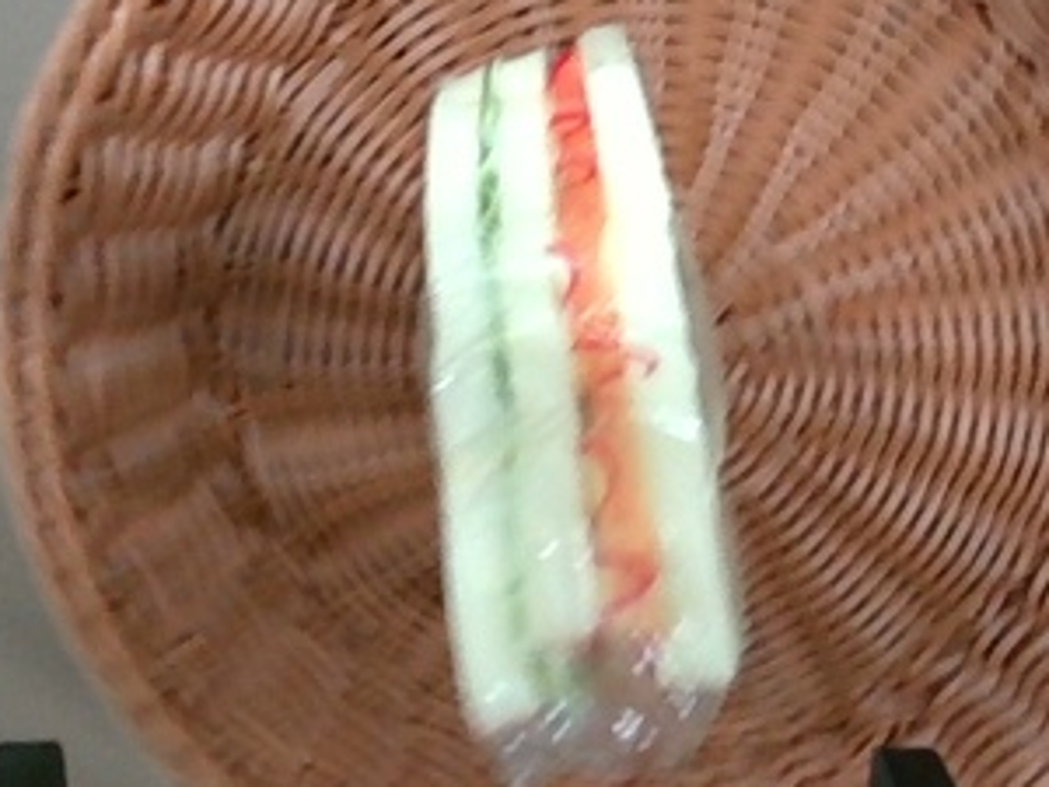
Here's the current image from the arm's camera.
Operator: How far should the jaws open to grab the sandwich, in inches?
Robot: 2.0
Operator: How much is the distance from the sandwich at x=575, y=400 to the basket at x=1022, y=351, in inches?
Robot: 5.2
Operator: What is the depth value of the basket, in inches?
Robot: 12.8
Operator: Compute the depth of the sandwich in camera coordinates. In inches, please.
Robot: 9.8
